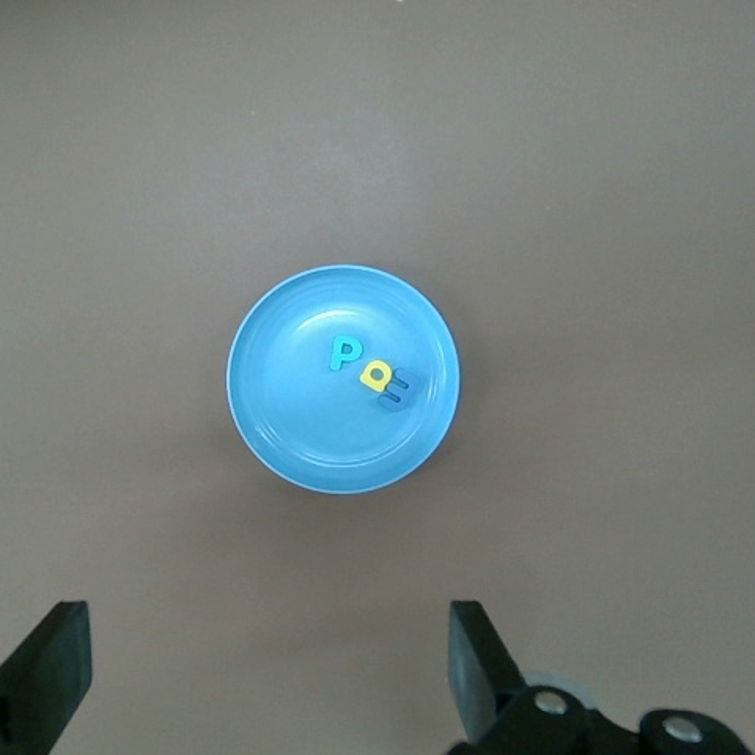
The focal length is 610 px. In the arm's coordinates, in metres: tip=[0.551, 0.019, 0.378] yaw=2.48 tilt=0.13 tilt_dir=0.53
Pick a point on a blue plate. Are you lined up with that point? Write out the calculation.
Blue plate: pixel (342, 360)
Going straight down, the gripper lands at: (318, 366)
Offset right in the picture ≈ 0.021 m
Offset up in the picture ≈ 0.006 m
Picture right, in the arm's axes = (cos(yaw), sin(yaw)) = (cos(2.48), sin(2.48)) = (-0.789, 0.614)
Picture up, in the arm's axes = (-sin(yaw), cos(yaw)) = (-0.614, -0.789)
Move = offset right × picture right + offset up × picture up = 0.021 × (-0.789, 0.614) + 0.006 × (-0.614, -0.789) = (-0.020, 0.008) m
Target = tip + move = (0.551, 0.019) + (-0.020, 0.008) = (0.531, 0.027) m
Distance to move = √((-0.020)² + 0.008²) = 0.022 m
Lined up (within 0.02 m)? 0.022 ≥ 0.02, so no
